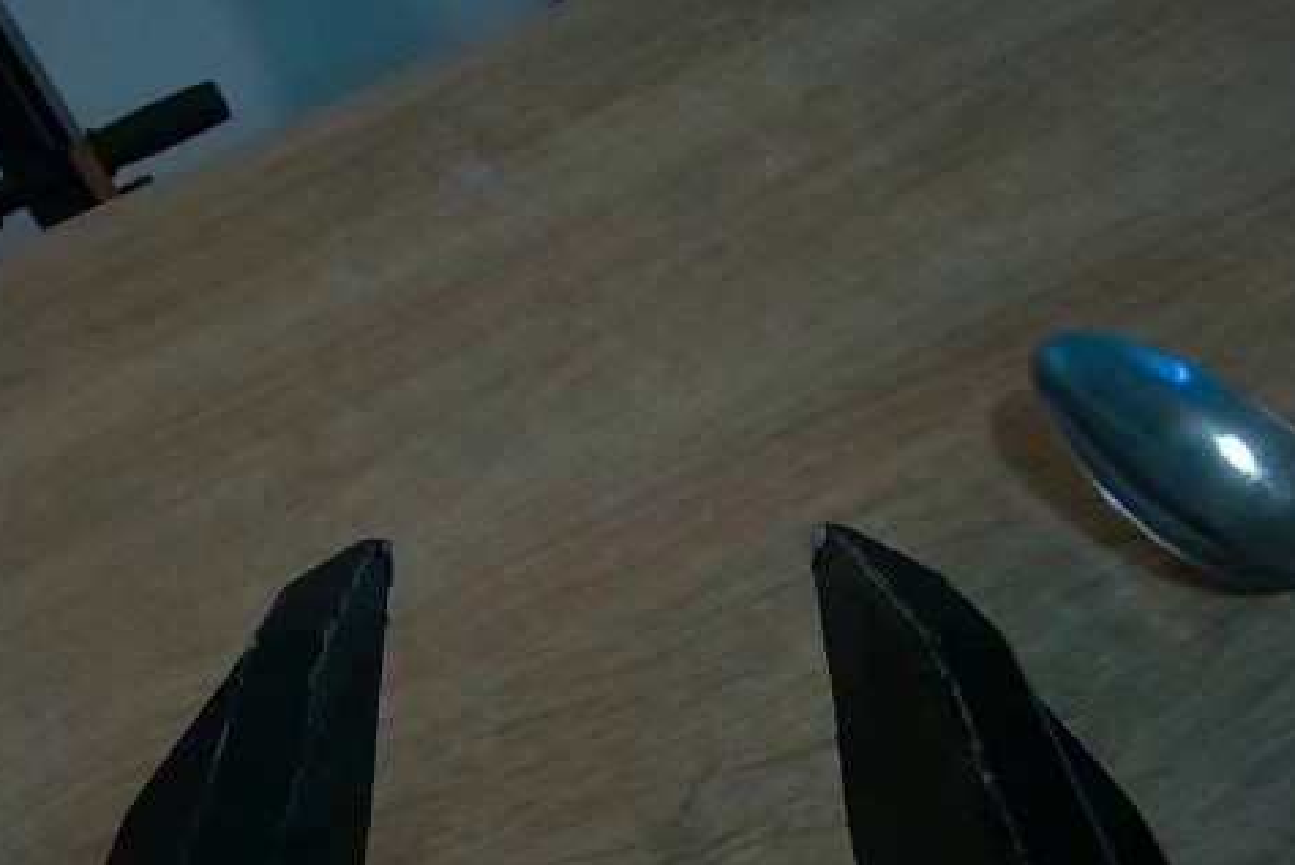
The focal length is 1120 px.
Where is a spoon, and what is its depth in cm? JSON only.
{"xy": [1198, 462], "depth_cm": 20.9}
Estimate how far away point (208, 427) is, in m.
0.310
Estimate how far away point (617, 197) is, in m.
0.334
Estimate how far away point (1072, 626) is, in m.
0.211
